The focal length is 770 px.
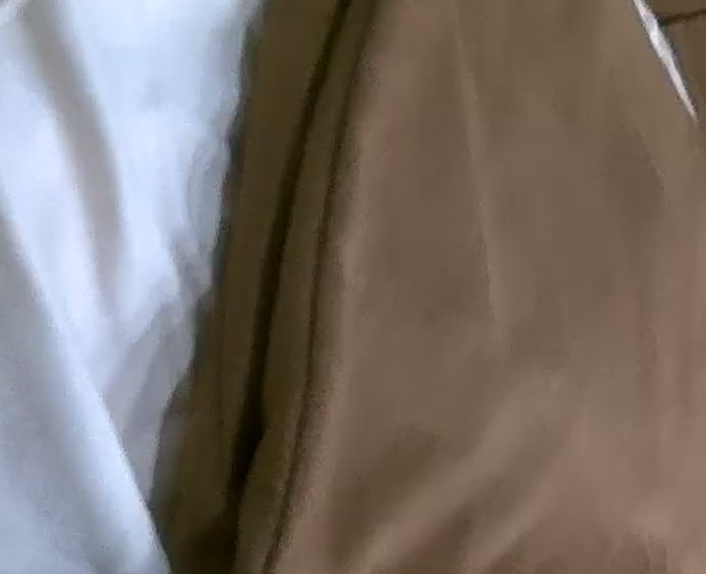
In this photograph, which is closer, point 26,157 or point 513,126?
point 26,157

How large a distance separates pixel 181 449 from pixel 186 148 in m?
0.068

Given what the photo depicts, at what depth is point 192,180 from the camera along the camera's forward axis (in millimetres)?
171

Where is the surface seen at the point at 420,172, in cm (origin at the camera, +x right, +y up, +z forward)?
(1.9, 3.2, 20.8)

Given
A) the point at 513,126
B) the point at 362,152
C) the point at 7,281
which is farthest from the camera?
the point at 513,126

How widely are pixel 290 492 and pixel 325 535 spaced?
0.020 metres

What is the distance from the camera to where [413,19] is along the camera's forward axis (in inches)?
8.40

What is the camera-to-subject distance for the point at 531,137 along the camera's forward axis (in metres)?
0.269

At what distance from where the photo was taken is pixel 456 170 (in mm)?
220

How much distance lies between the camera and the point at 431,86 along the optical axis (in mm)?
217

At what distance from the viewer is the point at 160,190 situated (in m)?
0.162

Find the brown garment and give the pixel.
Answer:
(490, 342)

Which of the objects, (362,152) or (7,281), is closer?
(7,281)

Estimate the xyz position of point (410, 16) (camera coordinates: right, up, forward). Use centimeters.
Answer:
(1.9, 7.9, 21.2)

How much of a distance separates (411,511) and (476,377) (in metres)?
0.047

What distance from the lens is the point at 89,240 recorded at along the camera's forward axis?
0.475 ft

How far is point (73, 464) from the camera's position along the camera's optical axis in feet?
0.439
